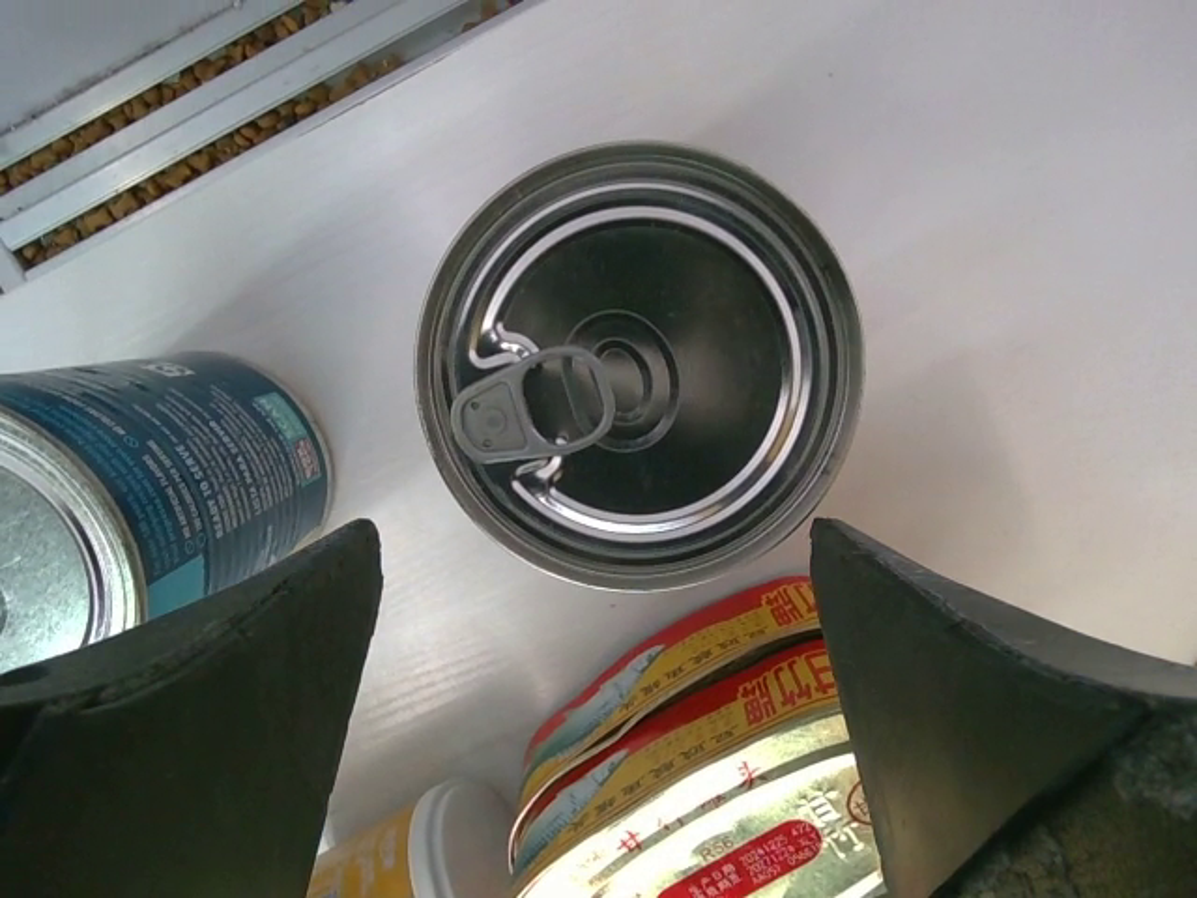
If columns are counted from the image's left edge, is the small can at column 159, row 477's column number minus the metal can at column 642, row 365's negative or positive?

Negative.

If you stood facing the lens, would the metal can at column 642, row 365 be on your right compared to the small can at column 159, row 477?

No.

